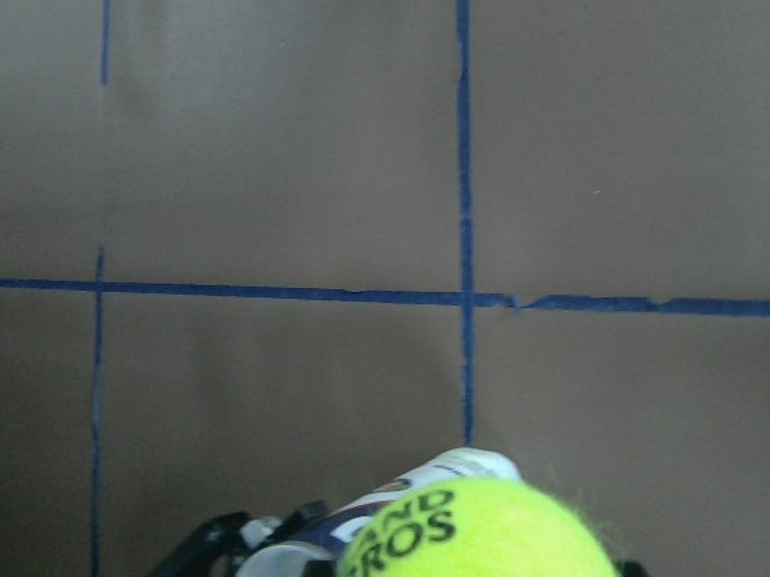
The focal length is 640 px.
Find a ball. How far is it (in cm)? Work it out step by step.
Position in the image: (463, 527)
Edges: (364, 527), (587, 527)
Span in pixels = 587 - 364 = 223 px
Physical span ≈ 5.5 cm
Distance from the camera = focal length · physical span / span in pixels = 640 · 5.5 / 223 = 15.8 cm
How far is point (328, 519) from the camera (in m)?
0.31
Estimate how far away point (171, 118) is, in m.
0.61
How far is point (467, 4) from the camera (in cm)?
47.6
